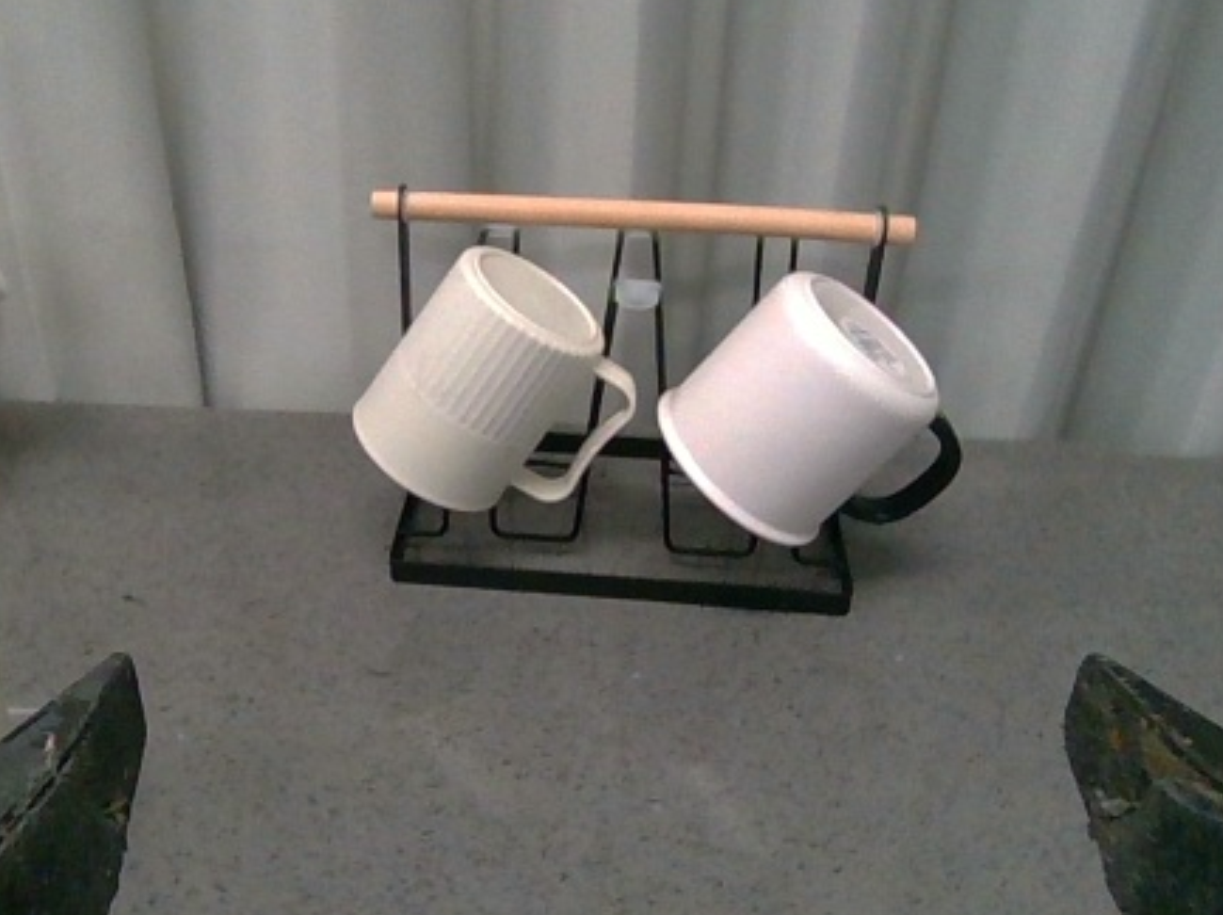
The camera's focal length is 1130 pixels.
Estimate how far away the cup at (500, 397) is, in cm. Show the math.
Physical size ≈ 11.2 cm
Edges: (427, 501), (572, 298)
Size in pixels = √((572 − 427)² + (501 − 298)²) = 249 px
Depth = focal length × physical size / size in pixels = 1130 × 11.2 / 249 = 50.8 cm
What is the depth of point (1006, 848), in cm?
42.2
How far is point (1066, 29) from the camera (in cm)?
57.4
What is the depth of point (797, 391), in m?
0.456
